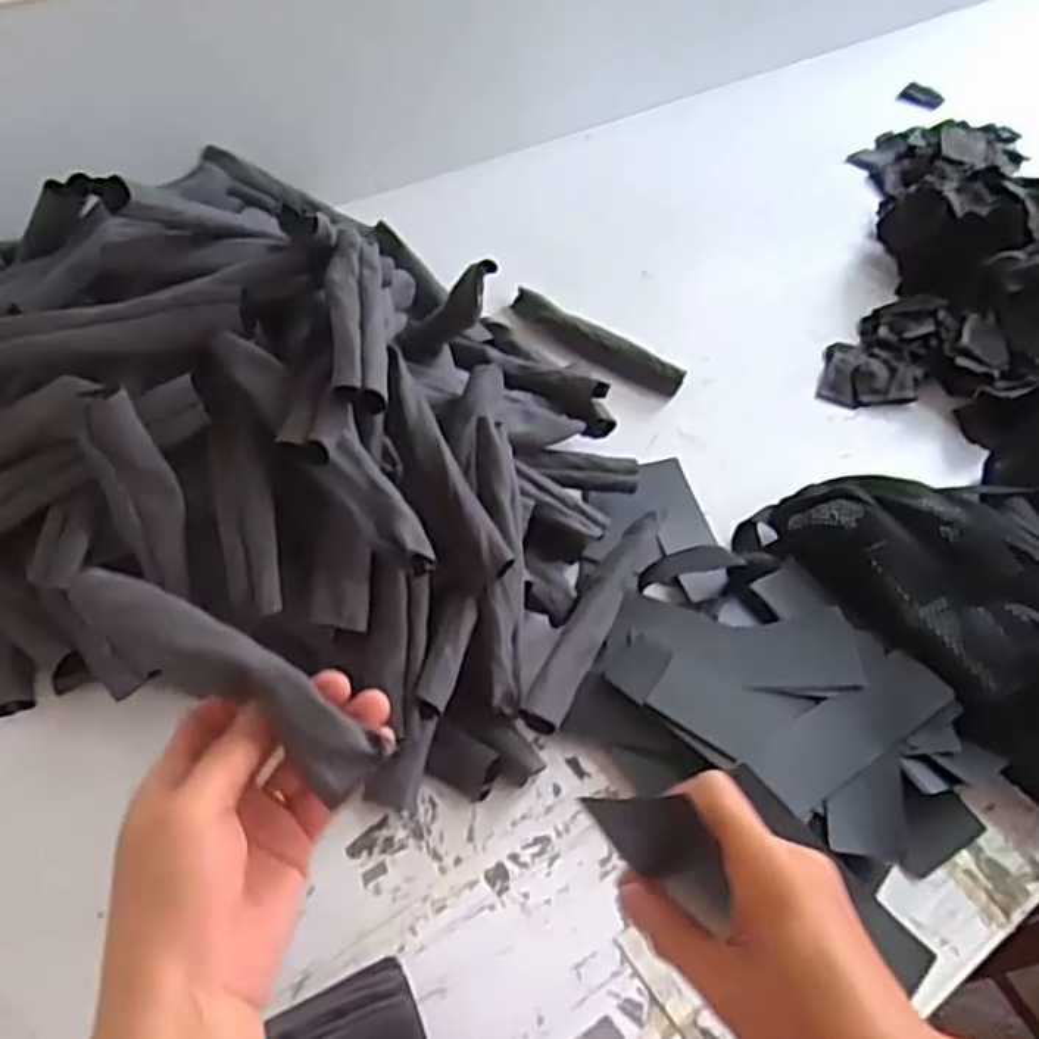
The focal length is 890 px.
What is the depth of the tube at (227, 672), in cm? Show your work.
Endpoints: (86, 568), (365, 778)
True size: about 15.3 cm
Apparent size = sqrt((365 - 86)^2 + (778 - 568)^2) = 349 px
Depth = focal length * true size / apparent size = 890 * 15.3 / 349 = 39.0 cm
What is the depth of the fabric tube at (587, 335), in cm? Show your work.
Endpoints: (512, 301), (680, 388)
True size: about 17.3 cm
Apparent size = sqrt((680 - 512)^2 + (388 - 301)^2) = 189 px
Depth = focal length * true size / apparent size = 890 * 17.3 / 189 = 81.5 cm
